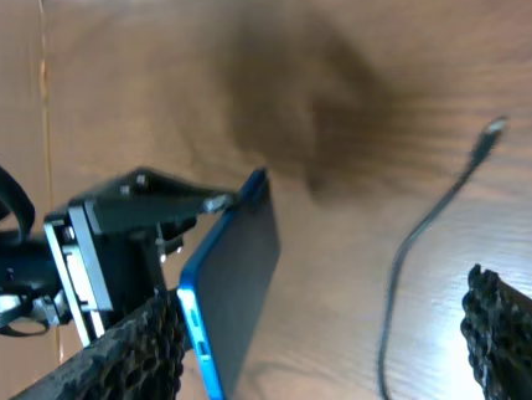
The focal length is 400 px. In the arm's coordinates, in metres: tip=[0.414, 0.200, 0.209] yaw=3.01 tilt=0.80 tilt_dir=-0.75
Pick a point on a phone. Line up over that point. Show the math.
Phone: pixel (228, 270)
Going straight down, the gripper lands at: (522, 229)
Offset right in the picture ≈ -0.110 m
Offset up in the picture ≈ -0.016 m
Picture right, in the arm's axes = (cos(yaw), sin(yaw)) = (cos(3.01), sin(3.01)) = (-0.991, 0.131)
Picture up, in the arm's axes = (-sin(yaw), cos(yaw)) = (-0.131, -0.991)
Move = offset right · picture right + offset up · picture up = -0.110 · (-0.991, 0.131) + (-0.016) · (-0.131, -0.991) = (0.111, 0.001) m
Target = tip + move = (0.414, 0.200) + (0.111, 0.001) = (0.525, 0.201) m
Distance to move = √(0.111² + 0.001²) = 0.111 m
Lined up already (within 0.02 m)? 0.111 ≥ 0.02, so no
